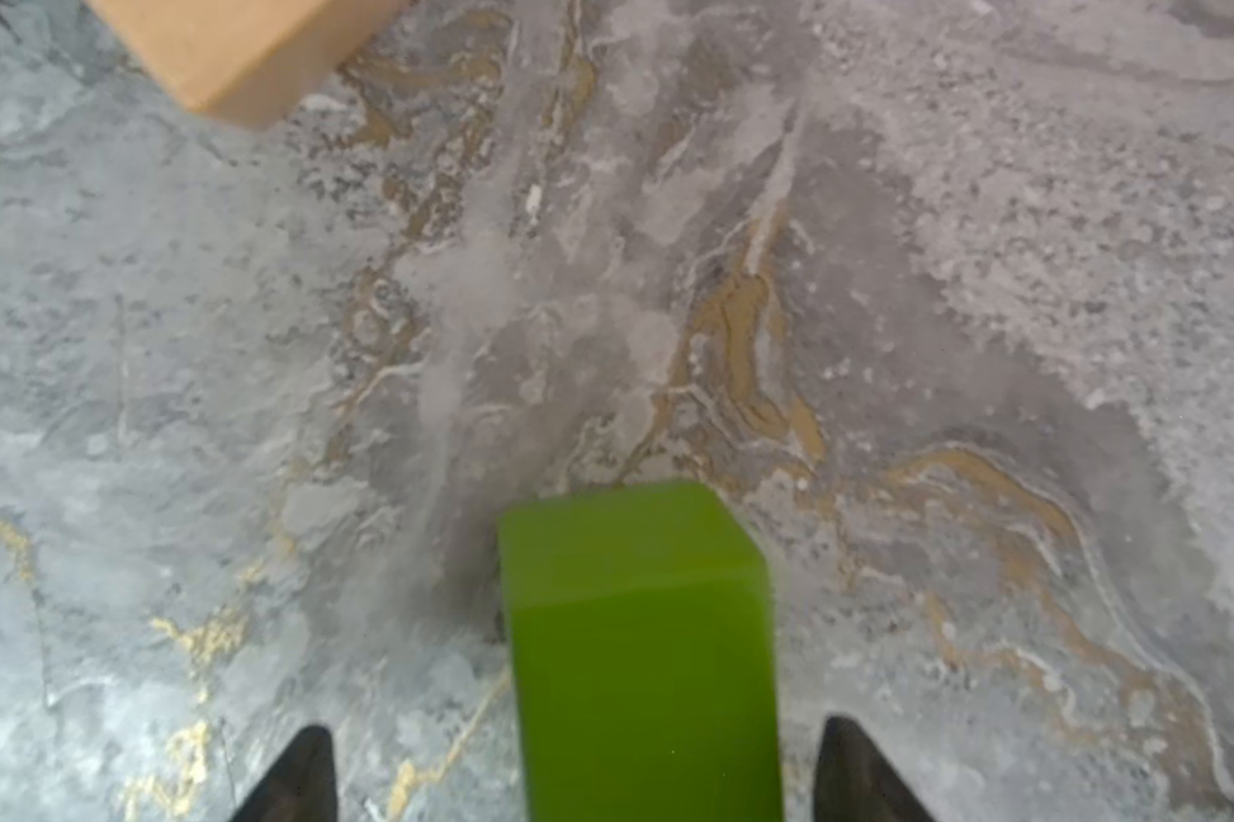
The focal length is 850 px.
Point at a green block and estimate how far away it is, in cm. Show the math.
Pixel: (637, 576)
Edges: (526, 792), (779, 766)
Apparent span = √((779 - 526)² + (792 - 766)²) = 254 px
Actual span ≈ 2.6 cm
Distance = focal length × actual span / apparent span = 850 × 2.6 / 254 = 8.7 cm
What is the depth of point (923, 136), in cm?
12.2
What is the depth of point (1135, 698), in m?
0.14
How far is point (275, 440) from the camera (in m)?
0.11
